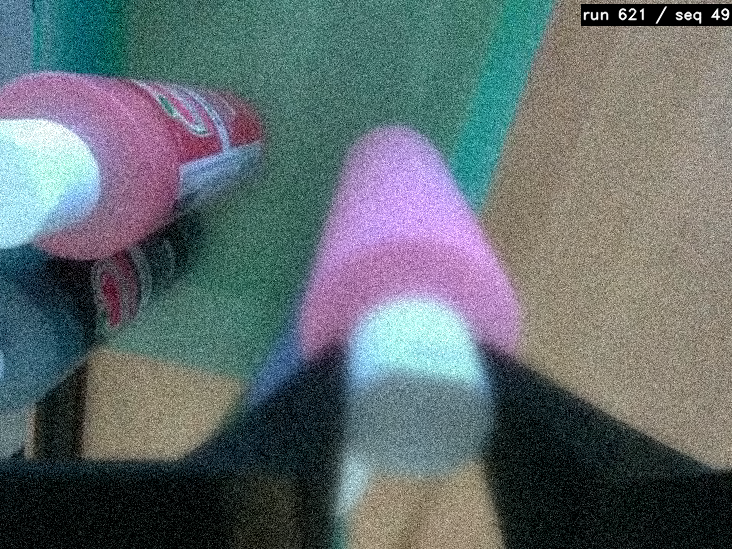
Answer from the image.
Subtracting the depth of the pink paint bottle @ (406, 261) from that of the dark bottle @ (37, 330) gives 1.7 inches.
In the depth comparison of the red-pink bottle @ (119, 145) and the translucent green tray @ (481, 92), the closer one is the red-pink bottle.
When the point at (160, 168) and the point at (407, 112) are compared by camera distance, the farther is the point at (407, 112).
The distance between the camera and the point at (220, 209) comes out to 10.7 inches.
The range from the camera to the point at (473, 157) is 10.0 inches.
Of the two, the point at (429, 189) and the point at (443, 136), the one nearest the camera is the point at (429, 189).
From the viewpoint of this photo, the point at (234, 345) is 11.7 inches away.
